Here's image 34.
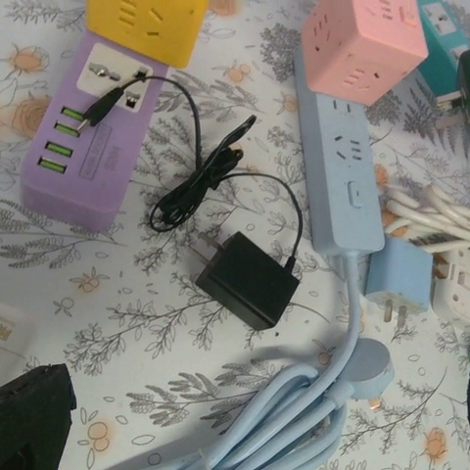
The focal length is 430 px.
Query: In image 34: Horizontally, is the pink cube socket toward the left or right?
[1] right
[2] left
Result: 1
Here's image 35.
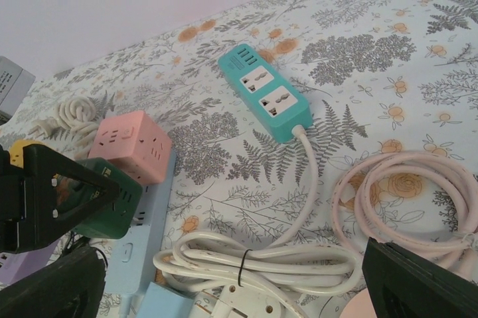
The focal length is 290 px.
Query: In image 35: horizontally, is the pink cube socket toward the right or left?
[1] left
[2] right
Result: 1
